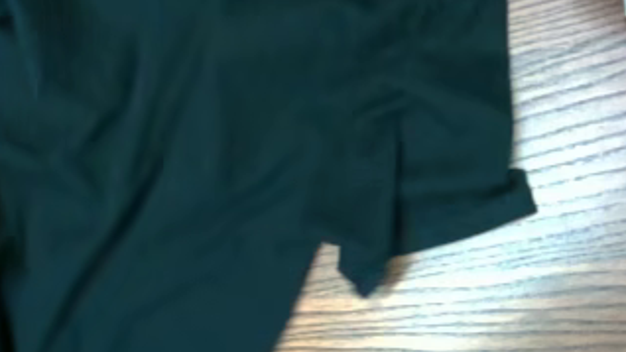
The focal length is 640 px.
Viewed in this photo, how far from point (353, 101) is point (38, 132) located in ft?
0.76

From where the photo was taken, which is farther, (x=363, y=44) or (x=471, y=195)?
(x=363, y=44)

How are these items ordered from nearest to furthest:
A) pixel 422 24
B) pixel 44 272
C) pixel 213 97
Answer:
pixel 422 24, pixel 213 97, pixel 44 272

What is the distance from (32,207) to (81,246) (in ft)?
0.19

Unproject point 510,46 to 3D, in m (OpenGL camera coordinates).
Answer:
(0.111, 0.072, -0.373)

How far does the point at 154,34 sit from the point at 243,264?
0.572 feet

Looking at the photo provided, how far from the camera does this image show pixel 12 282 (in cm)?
46.5

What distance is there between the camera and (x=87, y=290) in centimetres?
43.5

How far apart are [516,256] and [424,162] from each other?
74 millimetres

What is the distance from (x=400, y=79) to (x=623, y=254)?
0.15m

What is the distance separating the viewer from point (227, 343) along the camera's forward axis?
40.2 cm

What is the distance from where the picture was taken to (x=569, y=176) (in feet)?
1.16

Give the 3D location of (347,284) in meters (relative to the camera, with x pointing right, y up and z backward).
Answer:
(0.021, -0.066, -0.387)

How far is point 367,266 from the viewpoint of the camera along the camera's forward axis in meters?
0.38

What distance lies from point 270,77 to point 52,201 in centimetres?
18.7

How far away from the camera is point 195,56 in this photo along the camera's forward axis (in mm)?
436

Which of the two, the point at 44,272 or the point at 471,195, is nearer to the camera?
the point at 471,195

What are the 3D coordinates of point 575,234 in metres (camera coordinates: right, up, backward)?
(0.141, -0.032, -0.348)

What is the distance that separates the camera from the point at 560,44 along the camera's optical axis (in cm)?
36.4

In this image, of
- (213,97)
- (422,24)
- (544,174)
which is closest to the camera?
(544,174)

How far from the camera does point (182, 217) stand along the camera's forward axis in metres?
0.42

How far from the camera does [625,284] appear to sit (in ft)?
1.11
